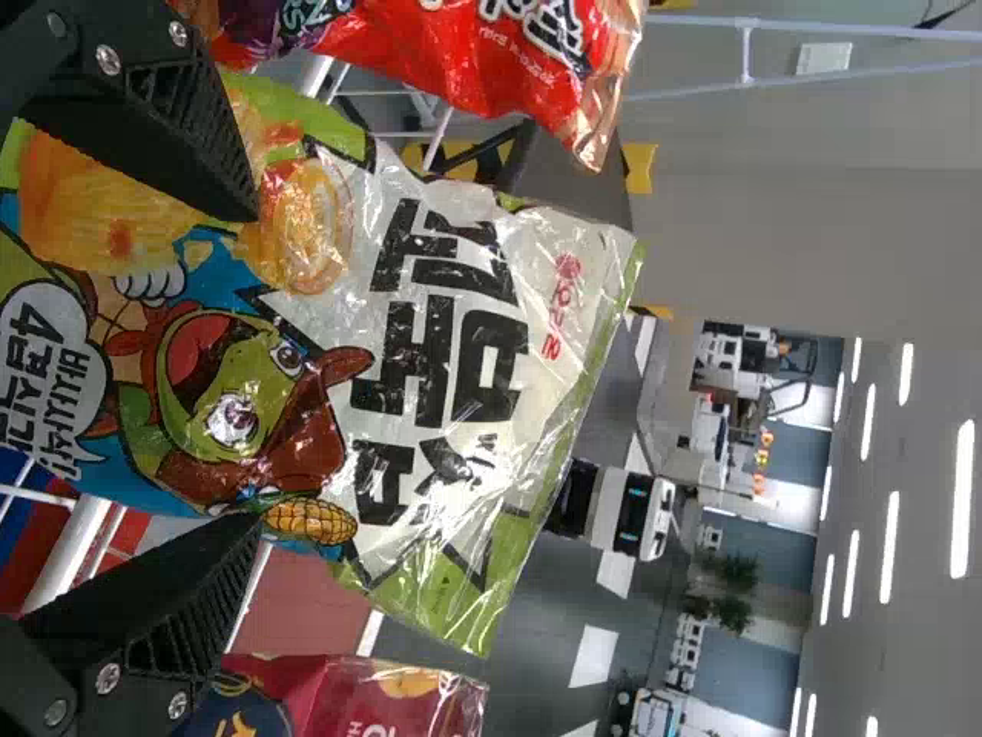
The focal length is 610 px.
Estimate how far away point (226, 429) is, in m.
0.176
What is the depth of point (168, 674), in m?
0.106
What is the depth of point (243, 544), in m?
0.140
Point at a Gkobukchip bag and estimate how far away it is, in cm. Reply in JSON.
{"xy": [362, 367], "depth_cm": 18.8}
